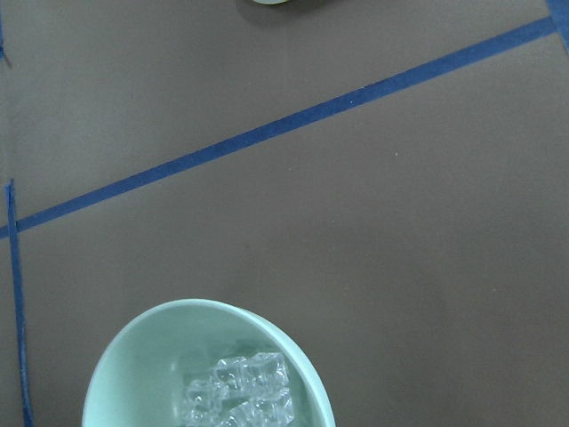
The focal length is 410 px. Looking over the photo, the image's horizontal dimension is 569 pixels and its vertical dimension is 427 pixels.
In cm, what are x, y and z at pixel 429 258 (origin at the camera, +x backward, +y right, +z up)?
(-21.8, 7.7, -2.5)

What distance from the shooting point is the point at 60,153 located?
0.33m

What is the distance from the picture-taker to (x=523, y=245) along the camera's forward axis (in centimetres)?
20.4

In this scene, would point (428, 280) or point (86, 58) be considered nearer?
point (428, 280)

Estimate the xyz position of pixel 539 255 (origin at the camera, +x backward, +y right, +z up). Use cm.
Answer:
(-20.1, 12.4, -2.1)

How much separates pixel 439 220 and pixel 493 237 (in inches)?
1.08

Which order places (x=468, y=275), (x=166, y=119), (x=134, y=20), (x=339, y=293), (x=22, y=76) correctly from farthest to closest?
(x=22, y=76)
(x=134, y=20)
(x=166, y=119)
(x=339, y=293)
(x=468, y=275)

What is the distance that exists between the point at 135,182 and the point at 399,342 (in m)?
0.21

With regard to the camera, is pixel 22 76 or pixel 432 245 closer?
pixel 432 245

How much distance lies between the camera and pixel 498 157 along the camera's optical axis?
8.36 inches

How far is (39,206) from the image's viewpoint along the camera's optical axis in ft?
1.08

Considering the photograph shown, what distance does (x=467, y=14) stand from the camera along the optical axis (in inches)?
8.92

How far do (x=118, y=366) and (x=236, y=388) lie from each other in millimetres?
66

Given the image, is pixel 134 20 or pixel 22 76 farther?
pixel 22 76

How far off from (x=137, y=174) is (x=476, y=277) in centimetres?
22.9

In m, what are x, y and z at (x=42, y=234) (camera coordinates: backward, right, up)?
(-0.323, -0.192, -0.017)

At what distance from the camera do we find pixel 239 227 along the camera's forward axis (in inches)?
10.29

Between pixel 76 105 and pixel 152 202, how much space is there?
113 mm

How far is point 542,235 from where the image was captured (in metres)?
0.20

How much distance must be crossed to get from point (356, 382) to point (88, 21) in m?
0.34

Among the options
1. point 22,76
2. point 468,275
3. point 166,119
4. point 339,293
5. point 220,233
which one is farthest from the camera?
point 22,76

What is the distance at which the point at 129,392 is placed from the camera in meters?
0.23

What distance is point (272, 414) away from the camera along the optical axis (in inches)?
8.94
